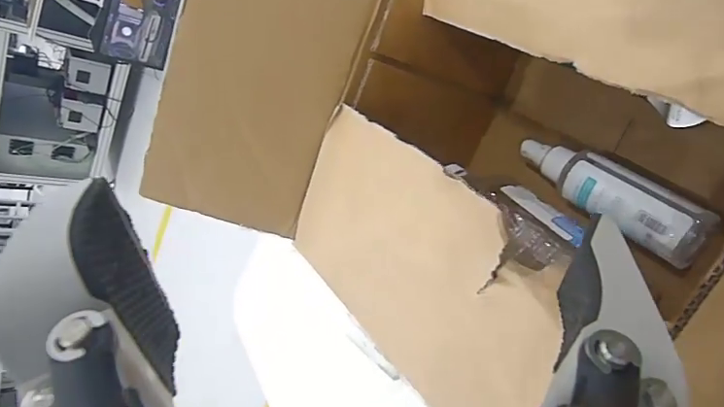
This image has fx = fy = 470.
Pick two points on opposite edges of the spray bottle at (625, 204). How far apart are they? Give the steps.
Real size ≈ 14.4 cm
Opposite edges: (520, 150), (702, 244)
Size in pixels = sqrt((702 - 520)^2 + (244 - 150)^2) = 205 px
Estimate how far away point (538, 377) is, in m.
0.21
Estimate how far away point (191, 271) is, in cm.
240.0
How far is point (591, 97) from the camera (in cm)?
35.6
